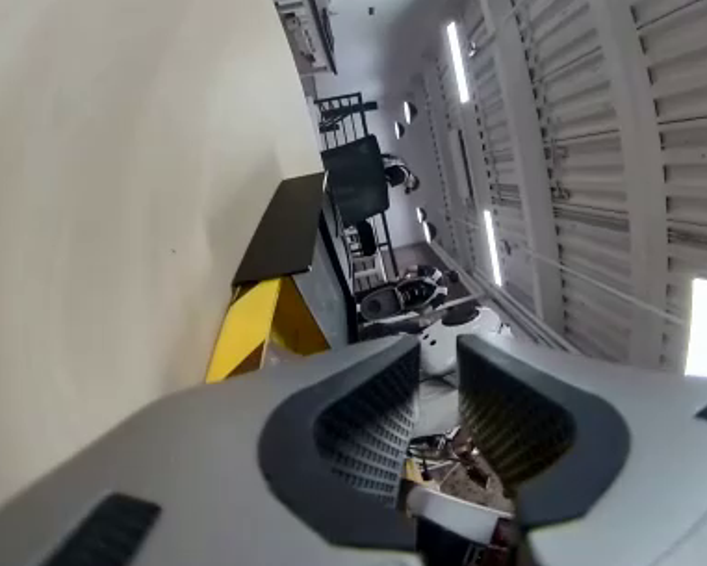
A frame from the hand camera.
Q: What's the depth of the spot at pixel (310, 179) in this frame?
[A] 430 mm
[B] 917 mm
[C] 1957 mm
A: [A]
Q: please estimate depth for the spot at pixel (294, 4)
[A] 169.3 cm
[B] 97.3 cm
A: [A]
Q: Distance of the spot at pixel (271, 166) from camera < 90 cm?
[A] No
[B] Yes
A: [B]
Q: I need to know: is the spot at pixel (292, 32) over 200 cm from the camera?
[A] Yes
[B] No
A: [A]
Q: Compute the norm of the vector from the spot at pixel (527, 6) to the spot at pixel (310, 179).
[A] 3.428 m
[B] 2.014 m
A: [A]
